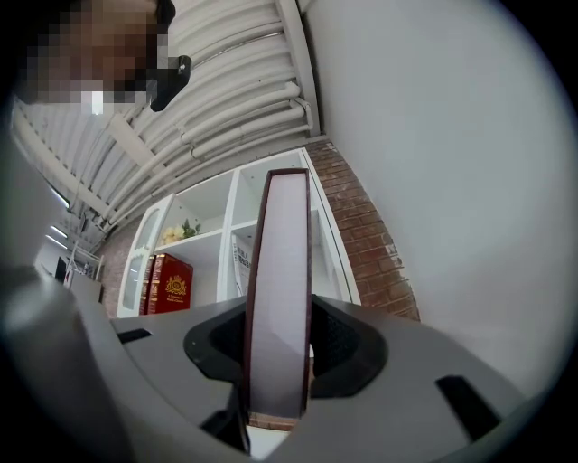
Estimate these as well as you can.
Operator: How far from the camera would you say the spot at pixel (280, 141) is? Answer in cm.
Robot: about 112.8 cm
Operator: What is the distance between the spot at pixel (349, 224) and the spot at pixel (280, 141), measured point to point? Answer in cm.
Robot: about 100.3 cm
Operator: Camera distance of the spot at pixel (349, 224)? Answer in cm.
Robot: about 63.6 cm
